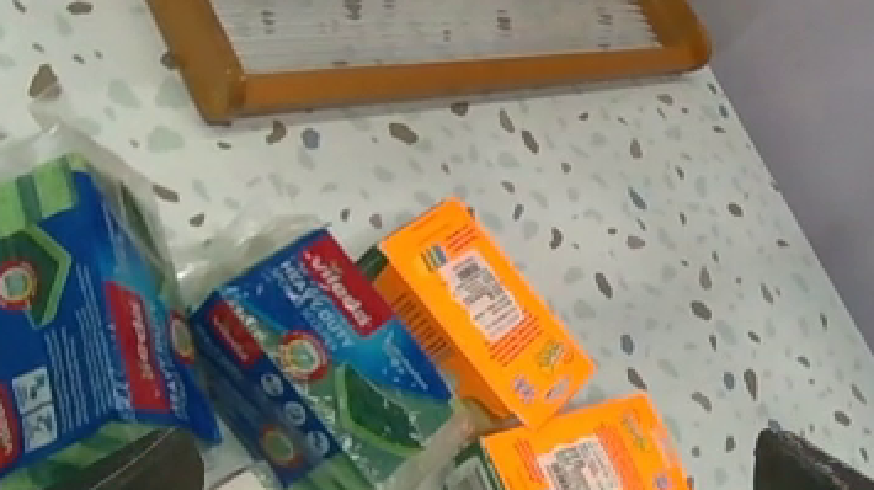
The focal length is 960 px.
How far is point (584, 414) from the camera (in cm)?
53.9
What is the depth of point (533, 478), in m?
0.494
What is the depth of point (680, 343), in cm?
70.1
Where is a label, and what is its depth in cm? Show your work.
Position in the image: (473, 281)
Edges: (454, 260), (509, 332)
Size in pixels = √((509 − 454)² + (332 − 260)²) = 91 px
Physical size ≈ 5.0 cm
Depth = focal length × physical size ÷ size in pixels = 960 × 5.0 ÷ 91 = 52.7 cm
